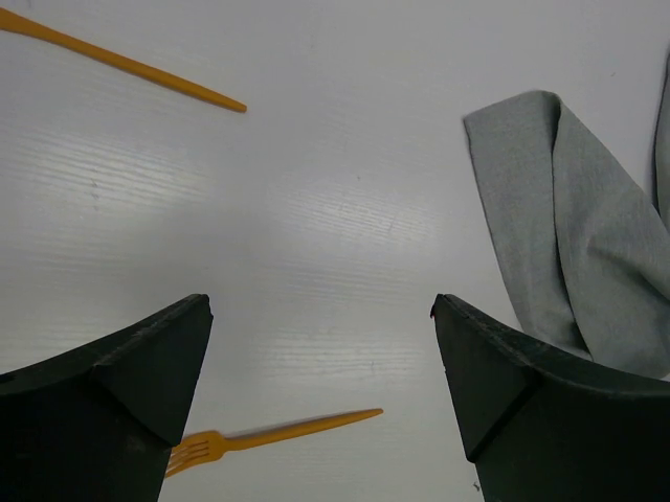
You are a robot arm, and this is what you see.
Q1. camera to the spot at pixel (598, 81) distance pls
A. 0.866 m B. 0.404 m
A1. B

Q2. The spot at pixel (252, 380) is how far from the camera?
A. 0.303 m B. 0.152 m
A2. A

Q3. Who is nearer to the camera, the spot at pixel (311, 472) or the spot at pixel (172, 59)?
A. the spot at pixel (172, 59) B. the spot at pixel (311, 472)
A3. A

